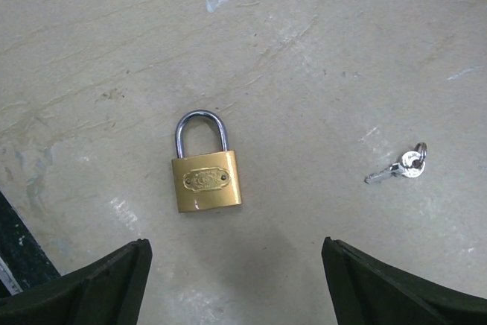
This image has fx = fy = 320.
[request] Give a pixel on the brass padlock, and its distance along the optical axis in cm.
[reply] (207, 175), 18.2 centimeters
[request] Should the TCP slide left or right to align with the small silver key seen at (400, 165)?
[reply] right
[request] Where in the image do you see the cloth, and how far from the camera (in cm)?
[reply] can't see any cloth
